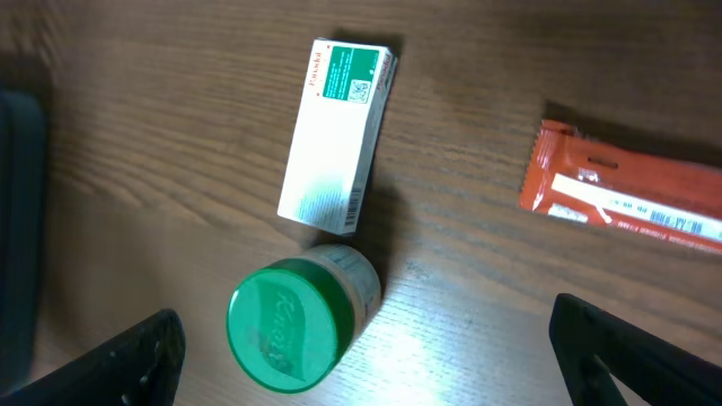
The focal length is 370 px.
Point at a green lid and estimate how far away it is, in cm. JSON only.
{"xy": [289, 319], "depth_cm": 18.3}
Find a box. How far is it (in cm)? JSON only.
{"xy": [350, 74], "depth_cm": 22.8}
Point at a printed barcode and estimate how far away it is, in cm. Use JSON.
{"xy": [354, 201], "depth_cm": 23.7}
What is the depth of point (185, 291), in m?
0.31
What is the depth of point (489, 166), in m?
0.23
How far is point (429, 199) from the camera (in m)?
0.24
